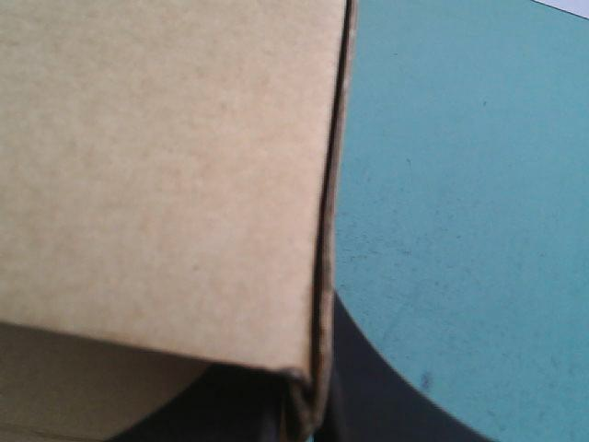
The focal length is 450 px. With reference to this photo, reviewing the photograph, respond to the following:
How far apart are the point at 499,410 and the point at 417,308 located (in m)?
0.069

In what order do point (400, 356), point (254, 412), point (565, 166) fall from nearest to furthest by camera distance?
point (254, 412) < point (400, 356) < point (565, 166)

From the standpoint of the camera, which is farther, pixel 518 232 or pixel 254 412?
pixel 518 232

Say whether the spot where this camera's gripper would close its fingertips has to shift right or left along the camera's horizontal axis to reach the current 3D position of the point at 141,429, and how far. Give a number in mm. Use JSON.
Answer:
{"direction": "left", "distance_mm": 21}

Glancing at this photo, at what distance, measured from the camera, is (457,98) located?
0.358 meters

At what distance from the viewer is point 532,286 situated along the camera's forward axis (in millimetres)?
296

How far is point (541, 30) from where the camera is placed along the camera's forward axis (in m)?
0.408

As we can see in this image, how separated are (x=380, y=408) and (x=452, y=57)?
36.2cm

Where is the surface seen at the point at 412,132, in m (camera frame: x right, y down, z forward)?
(0.088, -0.050, 0.338)

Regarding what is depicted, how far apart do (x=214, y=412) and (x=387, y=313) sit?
0.224 meters

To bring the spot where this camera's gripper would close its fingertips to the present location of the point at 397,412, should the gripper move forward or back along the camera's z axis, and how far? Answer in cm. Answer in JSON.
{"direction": "back", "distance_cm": 5.5}

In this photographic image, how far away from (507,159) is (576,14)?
19.2 centimetres

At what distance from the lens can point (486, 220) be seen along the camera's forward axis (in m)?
0.313

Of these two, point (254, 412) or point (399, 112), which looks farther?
point (399, 112)

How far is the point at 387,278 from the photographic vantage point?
28.5 cm

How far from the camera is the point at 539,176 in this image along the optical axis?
0.336m

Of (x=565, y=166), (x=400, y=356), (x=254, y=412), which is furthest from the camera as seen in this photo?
(x=565, y=166)

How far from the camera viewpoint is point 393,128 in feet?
1.105

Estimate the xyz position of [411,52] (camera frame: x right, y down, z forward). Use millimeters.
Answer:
(97, -120, 373)

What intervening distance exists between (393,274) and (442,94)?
0.158 meters

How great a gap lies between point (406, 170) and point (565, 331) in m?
0.141

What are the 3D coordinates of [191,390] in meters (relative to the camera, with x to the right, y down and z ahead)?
(-0.016, 0.030, 0.072)

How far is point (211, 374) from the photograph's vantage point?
0.255 ft

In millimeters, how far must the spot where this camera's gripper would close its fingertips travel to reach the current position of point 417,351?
171

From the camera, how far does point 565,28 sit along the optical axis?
16.33 inches

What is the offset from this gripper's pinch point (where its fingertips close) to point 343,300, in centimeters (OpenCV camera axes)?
(2.9, 2.9, 15.3)
